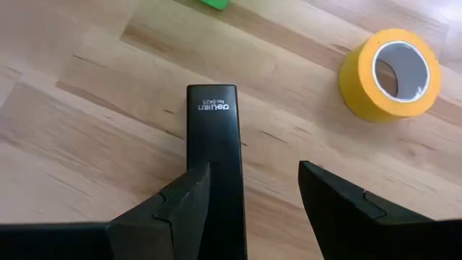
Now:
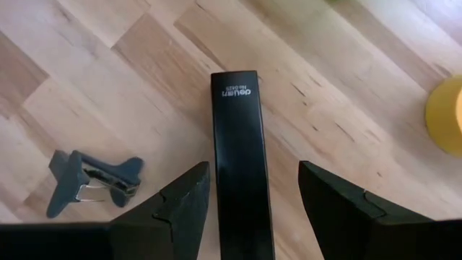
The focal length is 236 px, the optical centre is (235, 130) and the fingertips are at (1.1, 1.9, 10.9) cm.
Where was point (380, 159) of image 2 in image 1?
[317, 151]
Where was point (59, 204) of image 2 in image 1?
out of view
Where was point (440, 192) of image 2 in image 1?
[381, 161]
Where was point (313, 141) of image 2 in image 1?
[246, 157]
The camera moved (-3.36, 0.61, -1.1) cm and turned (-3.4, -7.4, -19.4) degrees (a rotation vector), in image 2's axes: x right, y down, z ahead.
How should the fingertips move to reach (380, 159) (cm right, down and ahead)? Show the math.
In image 1: (317, 151)
Lens distortion: small
With the camera's turn undone = (317, 151) rotated by (3.4, 7.4, 19.4) degrees = (342, 170)
Shift in x = 342 − 380 = -38 px
Pixels from centre = 342 − 235 = 107 px
Depth = (focal length × move right − pixels from centre × move ahead) ÷ shift = (236 × (-3.36) − 107 × (-1.1)) ÷ (-38) = (-792.96 − (-117.7)) ÷ (-38) = -675.26 ÷ (-38) = 17.8 cm
Right of the camera ≈ 11.1 cm
Down from the camera ≈ 2.2 cm
Offset = (right, down, depth) − fingertips = (11.1, 2.2, 17.8) − (1.1, 1.9, 10.9) = (10.0, 0.3, 6.9) cm
Is that point where the fingertips would close? no
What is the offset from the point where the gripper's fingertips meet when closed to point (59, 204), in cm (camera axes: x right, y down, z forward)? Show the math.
In image 1: out of view, so can't triangulate
Depth ≈ 12.4 cm
Right of the camera ≈ -9.4 cm
Down from the camera ≈ 3.9 cm
Offset = (right, down, depth) − fingertips = (-9.4, 3.9, 12.4) − (1.1, 1.9, 10.9) = (-10.5, 2.0, 1.5) cm
Is that point where the fingertips would close? no
